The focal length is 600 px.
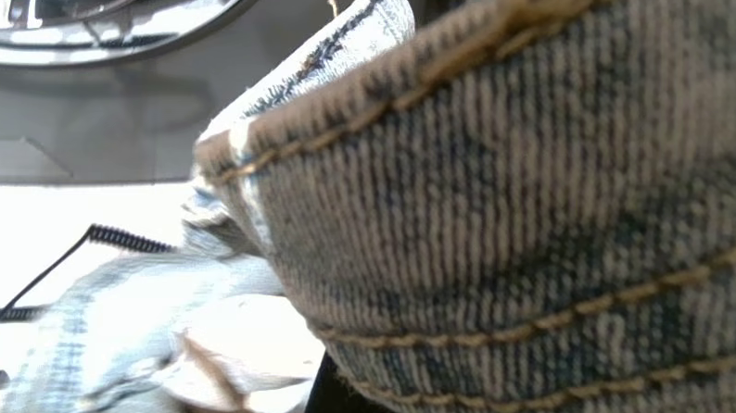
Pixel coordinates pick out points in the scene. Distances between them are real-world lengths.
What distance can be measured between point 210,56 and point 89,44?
0.102 meters

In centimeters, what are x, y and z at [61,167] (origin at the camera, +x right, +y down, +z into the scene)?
(-38.2, -5.0, 76.8)

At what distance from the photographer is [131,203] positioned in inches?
32.74

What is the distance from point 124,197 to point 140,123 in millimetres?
197

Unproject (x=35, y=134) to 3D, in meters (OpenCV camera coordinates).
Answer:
(-0.374, -0.082, 0.693)

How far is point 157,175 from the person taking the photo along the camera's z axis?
789 mm

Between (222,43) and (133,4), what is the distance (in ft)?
0.283

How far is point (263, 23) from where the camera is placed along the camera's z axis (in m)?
0.531

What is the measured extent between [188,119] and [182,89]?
0.058m

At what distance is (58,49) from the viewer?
1.743 feet

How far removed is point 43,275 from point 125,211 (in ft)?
0.415

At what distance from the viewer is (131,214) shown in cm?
82.7

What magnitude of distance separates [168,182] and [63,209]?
0.489 ft

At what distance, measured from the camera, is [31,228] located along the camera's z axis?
0.826m

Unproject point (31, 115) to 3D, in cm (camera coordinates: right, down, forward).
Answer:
(-35.8, -9.8, 65.5)

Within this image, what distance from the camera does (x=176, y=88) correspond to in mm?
613

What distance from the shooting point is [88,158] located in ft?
2.453

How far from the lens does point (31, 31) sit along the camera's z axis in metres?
0.503
